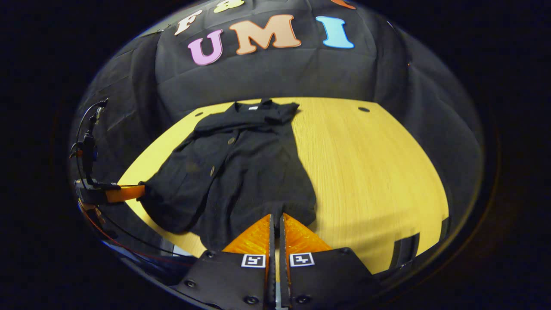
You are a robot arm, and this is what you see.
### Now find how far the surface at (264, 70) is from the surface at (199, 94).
47.5 centimeters

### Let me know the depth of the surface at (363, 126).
35.1 centimeters

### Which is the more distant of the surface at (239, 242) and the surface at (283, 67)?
the surface at (283, 67)

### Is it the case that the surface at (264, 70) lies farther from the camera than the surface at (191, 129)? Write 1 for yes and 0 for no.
1

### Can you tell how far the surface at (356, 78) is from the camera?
48.8 centimeters

